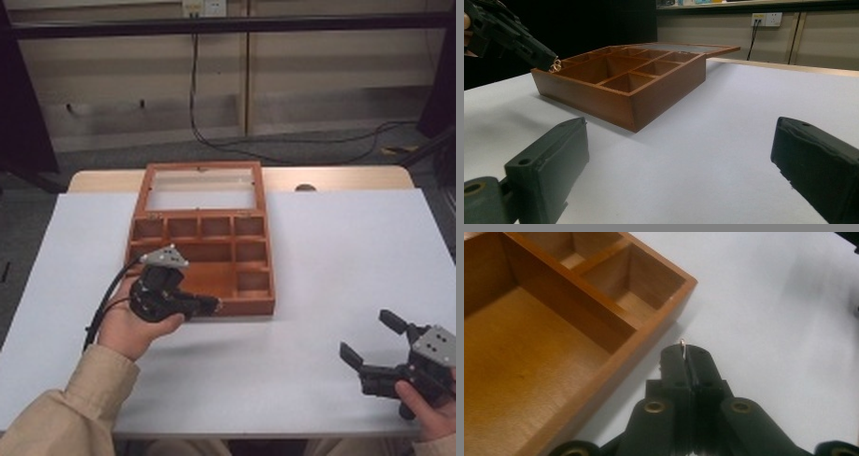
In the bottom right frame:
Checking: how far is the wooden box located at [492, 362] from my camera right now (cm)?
Roughly 16.7 cm
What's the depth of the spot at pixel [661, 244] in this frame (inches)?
Roughly 11.3 in
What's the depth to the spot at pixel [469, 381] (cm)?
Roughly 15.7 cm
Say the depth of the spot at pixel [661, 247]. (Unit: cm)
Roughly 28.3 cm
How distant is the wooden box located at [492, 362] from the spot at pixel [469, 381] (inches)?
Roughly 0.7 in
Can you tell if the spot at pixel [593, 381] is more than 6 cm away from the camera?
Yes
